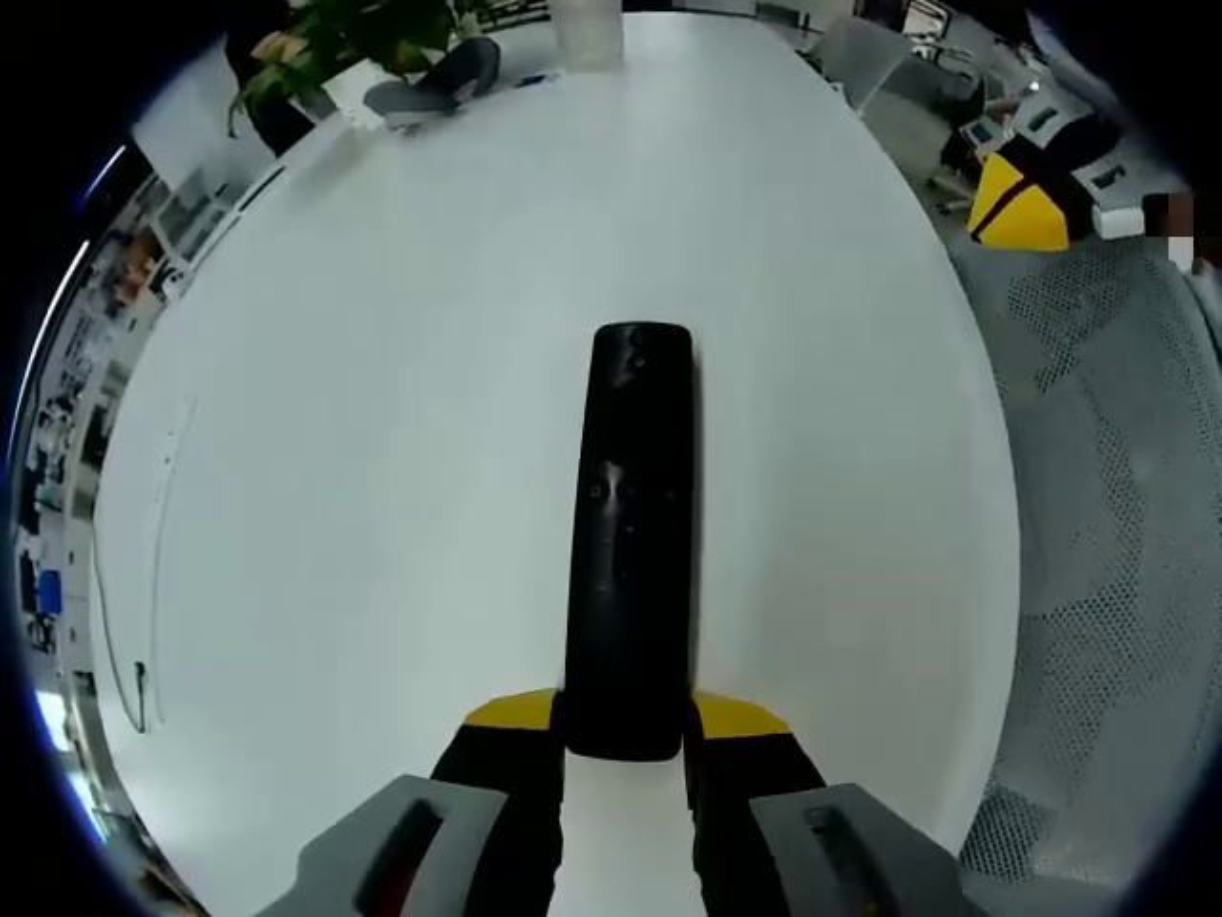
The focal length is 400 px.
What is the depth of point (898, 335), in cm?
15.4
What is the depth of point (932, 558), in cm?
12.7
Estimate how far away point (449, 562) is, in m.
0.138
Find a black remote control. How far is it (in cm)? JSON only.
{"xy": [625, 696], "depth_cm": 10.4}
